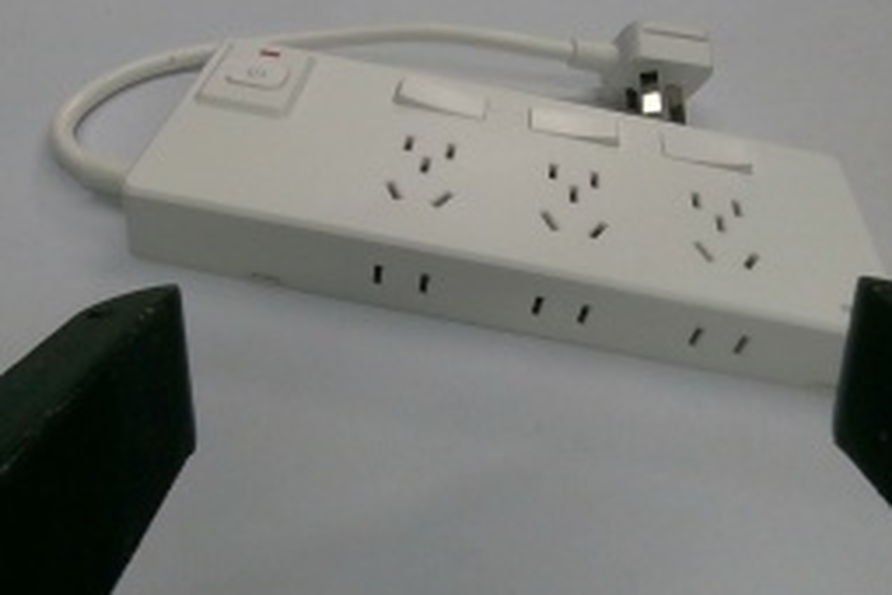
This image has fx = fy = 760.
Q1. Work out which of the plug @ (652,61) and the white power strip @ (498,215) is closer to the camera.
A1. white power strip

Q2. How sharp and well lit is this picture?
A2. The picture is somewhat soft and dim, with a slightly grey cast, but the main shapes are still clear.

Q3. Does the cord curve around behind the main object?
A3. Yes, it loops behind it.

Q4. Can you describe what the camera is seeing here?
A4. A white power strip with several sockets and switches lies at an angle on a plain, pale surface. Its white cord curves behind it to a plug with metal prongs. Two dark gripper fingers reach in from the left and right edges.

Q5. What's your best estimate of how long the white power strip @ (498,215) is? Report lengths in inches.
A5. 10.0

